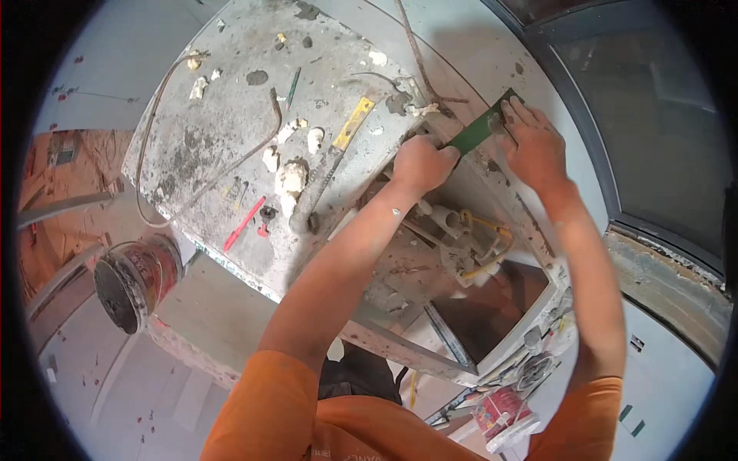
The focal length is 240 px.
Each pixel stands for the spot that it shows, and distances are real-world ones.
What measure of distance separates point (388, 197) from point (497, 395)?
95.5 cm

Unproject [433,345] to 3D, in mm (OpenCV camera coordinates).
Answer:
(347, 670, 1372)

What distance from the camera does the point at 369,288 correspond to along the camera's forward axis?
1.31 meters

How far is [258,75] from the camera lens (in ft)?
1.05

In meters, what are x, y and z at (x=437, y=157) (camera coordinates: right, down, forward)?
(0.085, -0.120, 0.321)

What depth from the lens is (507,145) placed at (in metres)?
0.33

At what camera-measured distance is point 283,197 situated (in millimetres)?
383

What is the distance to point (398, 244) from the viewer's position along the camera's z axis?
1.15m

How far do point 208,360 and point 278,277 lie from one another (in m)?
1.58

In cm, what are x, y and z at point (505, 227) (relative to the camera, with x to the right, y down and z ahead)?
(47.1, -5.0, 78.5)

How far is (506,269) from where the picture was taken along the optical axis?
1.30m

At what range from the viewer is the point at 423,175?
0.32m

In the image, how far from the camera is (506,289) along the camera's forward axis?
1.32 metres

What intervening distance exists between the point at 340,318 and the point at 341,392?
1.327 feet

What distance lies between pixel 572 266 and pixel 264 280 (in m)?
0.56

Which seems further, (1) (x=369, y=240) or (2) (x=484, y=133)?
(2) (x=484, y=133)

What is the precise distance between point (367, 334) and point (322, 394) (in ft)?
0.72

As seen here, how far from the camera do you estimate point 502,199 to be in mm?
512

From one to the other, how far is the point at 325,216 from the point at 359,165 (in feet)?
0.38
